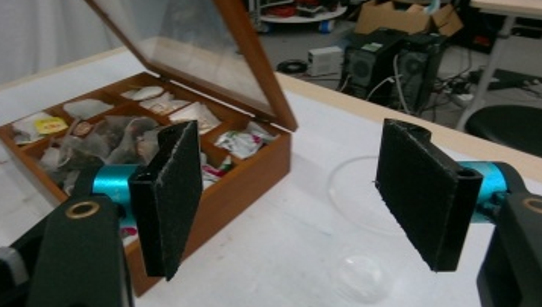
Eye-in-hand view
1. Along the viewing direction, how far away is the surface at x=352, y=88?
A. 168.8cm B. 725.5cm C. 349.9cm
A. 168.8cm
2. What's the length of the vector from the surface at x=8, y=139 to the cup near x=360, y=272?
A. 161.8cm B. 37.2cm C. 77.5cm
B. 37.2cm
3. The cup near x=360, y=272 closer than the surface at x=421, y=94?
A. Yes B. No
A. Yes
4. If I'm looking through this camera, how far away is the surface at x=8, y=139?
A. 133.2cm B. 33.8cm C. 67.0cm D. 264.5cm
B. 33.8cm
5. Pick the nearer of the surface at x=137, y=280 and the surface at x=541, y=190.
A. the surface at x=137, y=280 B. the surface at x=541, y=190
A. the surface at x=137, y=280
